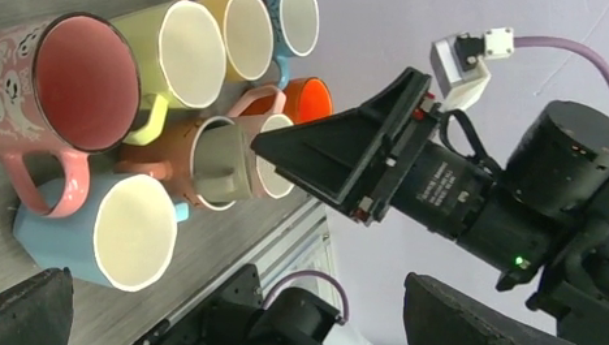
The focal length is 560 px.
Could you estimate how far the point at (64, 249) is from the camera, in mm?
374 millimetres

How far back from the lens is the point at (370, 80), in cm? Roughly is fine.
78 centimetres

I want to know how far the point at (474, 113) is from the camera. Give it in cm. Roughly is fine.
73 centimetres

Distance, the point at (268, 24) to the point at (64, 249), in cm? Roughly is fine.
30 centimetres

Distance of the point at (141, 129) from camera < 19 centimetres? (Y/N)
N

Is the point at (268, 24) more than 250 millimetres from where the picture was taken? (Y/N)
Y

